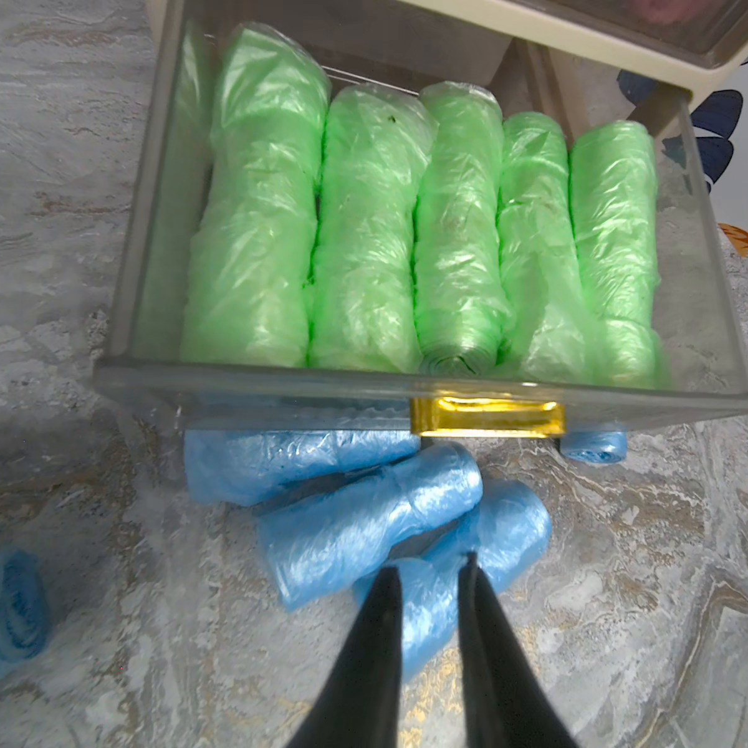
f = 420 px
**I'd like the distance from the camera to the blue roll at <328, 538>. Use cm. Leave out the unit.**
17.5

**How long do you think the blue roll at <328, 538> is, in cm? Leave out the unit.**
10.0

